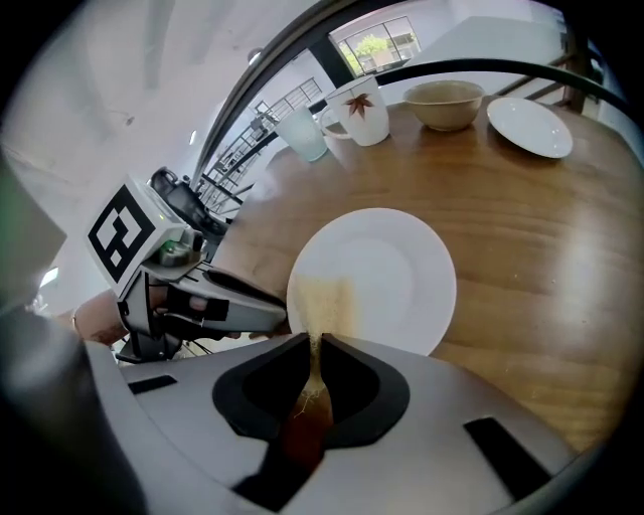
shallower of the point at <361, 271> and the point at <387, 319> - The point at <387, 319>
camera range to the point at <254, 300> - 13.1 centimeters
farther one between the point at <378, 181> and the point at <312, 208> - The point at <312, 208>
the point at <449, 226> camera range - 10.7 centimeters
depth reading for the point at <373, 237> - 13.7 centimeters
